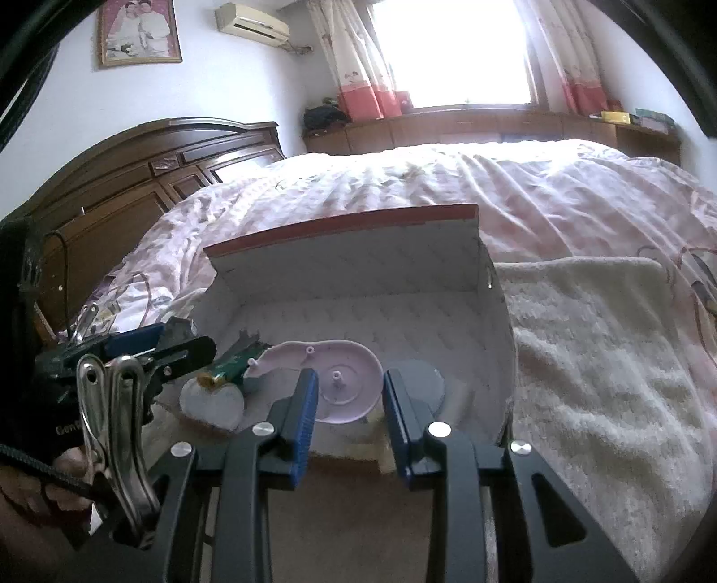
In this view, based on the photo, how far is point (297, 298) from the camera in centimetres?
30.1

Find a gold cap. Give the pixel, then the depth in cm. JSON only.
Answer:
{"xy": [208, 381], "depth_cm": 18.4}

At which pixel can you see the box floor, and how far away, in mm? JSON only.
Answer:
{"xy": [358, 324], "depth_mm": 250}

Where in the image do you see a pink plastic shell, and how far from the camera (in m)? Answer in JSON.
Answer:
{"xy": [340, 381], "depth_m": 0.127}

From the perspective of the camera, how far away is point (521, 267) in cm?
23.5

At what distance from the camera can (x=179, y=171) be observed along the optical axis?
102.7 centimetres

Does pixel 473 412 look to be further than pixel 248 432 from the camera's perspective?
Yes

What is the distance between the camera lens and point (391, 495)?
0.14 meters

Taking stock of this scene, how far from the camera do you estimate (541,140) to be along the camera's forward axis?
1505 millimetres

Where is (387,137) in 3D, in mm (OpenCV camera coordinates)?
(341, -1419, 1961)

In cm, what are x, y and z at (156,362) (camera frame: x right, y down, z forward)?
(-10.1, 2.9, 11.8)

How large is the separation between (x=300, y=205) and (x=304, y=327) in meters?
0.34

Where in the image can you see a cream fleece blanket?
(582, 359)

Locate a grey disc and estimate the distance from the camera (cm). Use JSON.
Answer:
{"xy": [426, 381], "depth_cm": 14.8}

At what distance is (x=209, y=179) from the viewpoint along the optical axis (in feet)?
3.79

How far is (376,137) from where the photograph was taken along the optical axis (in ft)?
6.53

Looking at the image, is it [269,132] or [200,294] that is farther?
[269,132]

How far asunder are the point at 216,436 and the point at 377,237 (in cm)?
22.1

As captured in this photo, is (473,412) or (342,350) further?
(473,412)

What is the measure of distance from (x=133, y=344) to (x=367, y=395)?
0.18 metres

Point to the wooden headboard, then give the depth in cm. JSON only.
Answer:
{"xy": [134, 180], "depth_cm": 82.7}

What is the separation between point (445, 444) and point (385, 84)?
279.8 centimetres

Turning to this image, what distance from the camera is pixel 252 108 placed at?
58.71 inches
